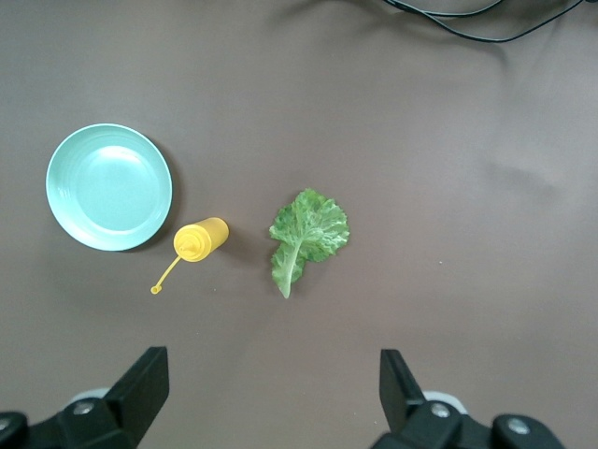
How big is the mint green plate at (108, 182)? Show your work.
Real span ≈ 19.9 cm
Opposite edges: (108, 123), (108, 250)
Span in the image = 250 − 123 = 127 px
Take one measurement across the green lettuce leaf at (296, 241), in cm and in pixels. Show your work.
Real span ≈ 14.0 cm
Opposite edges: (272, 264), (336, 205)
Span in the image = √((336 − 272)² + (264 − 205)²) = 87 px
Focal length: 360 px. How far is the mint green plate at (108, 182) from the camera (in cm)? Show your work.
Distance = focal length × real span ÷ span in the image = 360 × 19.9 ÷ 127 = 56.4 cm
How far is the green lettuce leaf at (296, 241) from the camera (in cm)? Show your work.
Distance = focal length × real span ÷ span in the image = 360 × 14.0 ÷ 87 = 57.9 cm
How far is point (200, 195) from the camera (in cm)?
59.2
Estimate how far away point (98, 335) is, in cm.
61.6
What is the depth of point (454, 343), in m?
0.617
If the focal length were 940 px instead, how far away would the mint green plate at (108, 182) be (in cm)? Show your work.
Distance = focal length × real span ÷ span in the image = 940 × 19.9 ÷ 127 = 147.3 cm
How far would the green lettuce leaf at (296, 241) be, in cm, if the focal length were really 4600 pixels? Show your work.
Distance = focal length × real span ÷ span in the image = 4600 × 14.0 ÷ 87 = 740.2 cm
